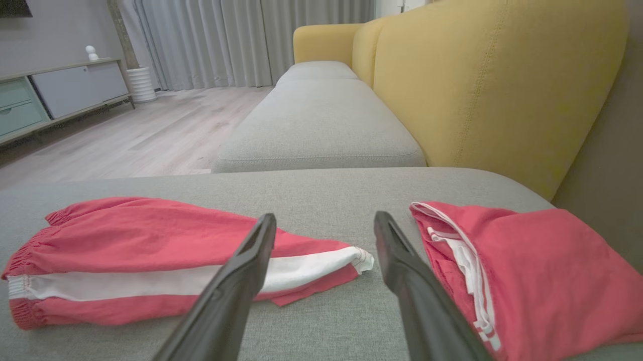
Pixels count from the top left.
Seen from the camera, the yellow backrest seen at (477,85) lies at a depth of 48.6 centimetres.
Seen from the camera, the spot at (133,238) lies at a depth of 22.7 centimetres.
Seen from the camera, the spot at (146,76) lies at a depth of 277.9 centimetres.
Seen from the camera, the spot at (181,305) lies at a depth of 20.5 centimetres.
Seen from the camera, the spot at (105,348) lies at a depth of 19.1 centimetres.
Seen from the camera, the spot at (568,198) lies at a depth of 57.9 centimetres.
